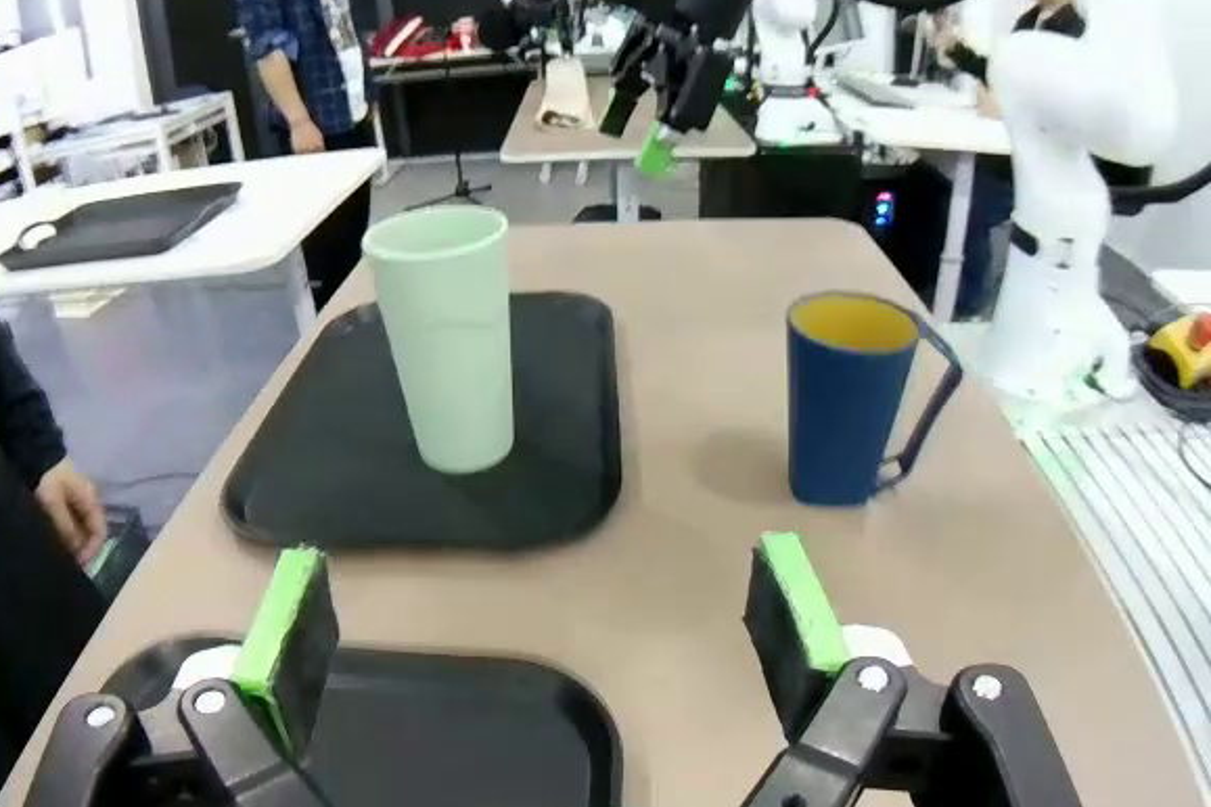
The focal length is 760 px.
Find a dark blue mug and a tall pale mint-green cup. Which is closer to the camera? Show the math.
Dark blue mug: at (854, 394), depth ≈ 39.3 cm
Tall pale mint-green cup: at (442, 337), depth ≈ 44.3 cm
Depths: 39.3 < 44.3
Closer: dark blue mug
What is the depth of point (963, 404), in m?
0.53
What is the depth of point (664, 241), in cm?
86.1
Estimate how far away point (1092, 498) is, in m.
0.59
